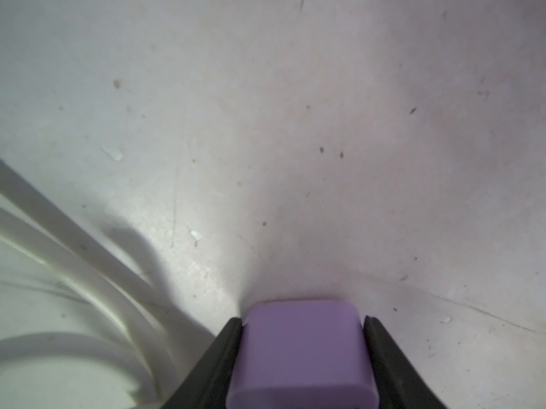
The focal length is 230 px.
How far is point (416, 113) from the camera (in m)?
0.079
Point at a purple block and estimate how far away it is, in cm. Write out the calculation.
Position in the image: (302, 363)
Edge pixels: (237, 354), (367, 354)
Size in pixels = 367 - 237 = 130 px
Physical size: about 4.5 cm
Depth = focal length * physical size / size in pixels = 230 * 4.5 / 130 = 8.0 cm
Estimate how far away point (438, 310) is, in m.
0.116
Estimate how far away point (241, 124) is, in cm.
7.1
